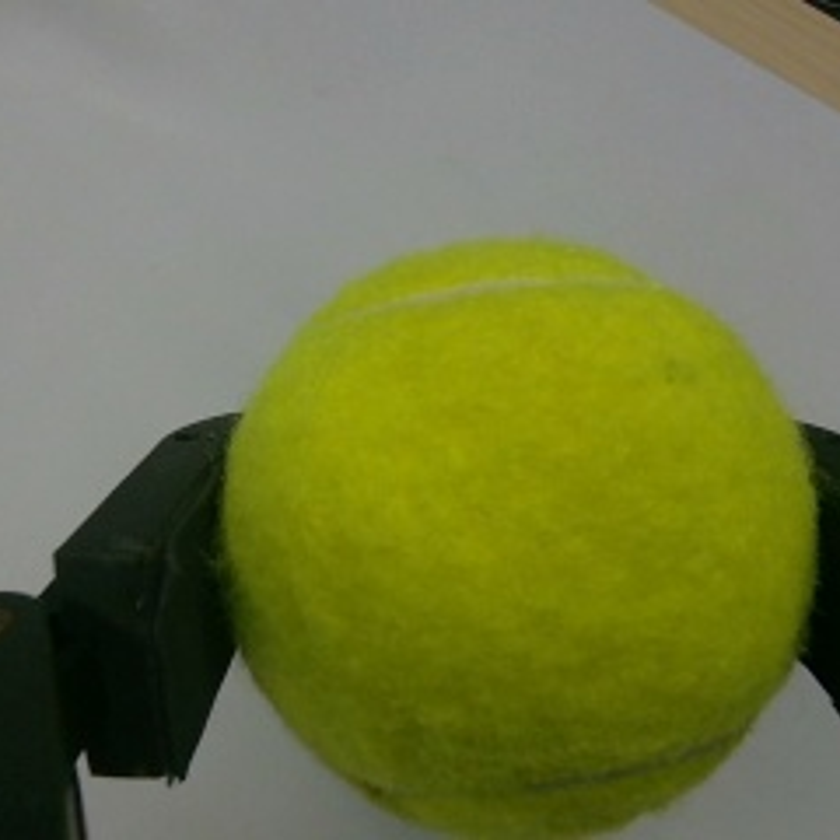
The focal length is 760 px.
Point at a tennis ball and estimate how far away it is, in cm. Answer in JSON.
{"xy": [516, 498], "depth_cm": 6.6}
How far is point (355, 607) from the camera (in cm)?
6.7
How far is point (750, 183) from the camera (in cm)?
27.2
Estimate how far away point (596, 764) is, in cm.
6.6
